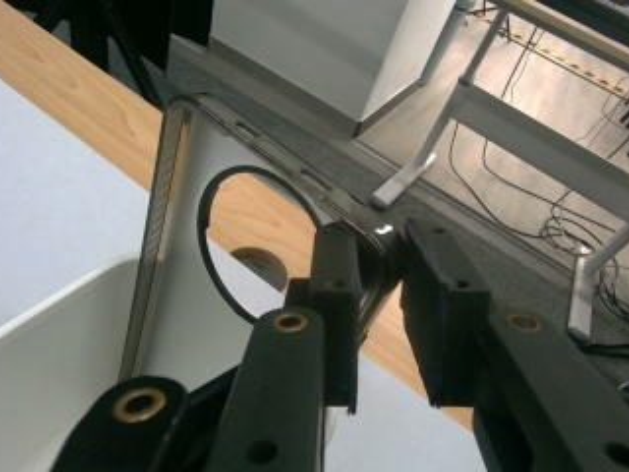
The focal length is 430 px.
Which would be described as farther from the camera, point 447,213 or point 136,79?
point 447,213

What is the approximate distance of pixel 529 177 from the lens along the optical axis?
1908mm

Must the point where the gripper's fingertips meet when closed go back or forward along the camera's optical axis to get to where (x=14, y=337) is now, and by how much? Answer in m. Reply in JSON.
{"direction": "forward", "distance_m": 0.023}

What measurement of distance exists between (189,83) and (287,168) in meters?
1.704

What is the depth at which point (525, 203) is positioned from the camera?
175.0cm

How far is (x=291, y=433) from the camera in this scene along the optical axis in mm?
49

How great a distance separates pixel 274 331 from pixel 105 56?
1.684 meters

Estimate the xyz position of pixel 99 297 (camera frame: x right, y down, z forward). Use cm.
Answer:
(-7.8, 2.2, 15.9)

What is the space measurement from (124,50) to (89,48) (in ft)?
0.498

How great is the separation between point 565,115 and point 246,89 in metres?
2.045

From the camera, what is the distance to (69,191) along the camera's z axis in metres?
0.299

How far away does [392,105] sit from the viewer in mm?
1951

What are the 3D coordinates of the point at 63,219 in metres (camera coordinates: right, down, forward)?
(-0.160, -0.011, 0.282)

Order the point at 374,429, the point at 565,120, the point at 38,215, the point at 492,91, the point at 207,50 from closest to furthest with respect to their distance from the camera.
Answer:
the point at 374,429, the point at 38,215, the point at 207,50, the point at 492,91, the point at 565,120

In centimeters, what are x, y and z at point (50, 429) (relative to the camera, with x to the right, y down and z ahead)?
(-11.2, 8.3, 18.8)

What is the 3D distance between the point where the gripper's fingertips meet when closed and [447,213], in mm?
1499

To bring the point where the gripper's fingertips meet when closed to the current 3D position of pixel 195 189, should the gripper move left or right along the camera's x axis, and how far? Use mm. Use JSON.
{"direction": "left", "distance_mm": 52}

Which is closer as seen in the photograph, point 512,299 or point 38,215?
point 38,215

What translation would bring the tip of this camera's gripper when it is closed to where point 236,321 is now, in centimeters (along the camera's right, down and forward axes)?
(-4.2, 2.3, 3.6)

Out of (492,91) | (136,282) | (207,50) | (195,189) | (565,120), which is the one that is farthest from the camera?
(565,120)

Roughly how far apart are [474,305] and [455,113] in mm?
1567

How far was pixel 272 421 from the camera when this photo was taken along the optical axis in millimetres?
51

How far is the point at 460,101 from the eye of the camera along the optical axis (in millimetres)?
1463

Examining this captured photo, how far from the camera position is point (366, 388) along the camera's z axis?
257 mm

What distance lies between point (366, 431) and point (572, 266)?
160.6 cm

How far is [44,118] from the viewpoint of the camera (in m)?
0.341

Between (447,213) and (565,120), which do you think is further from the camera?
(565,120)
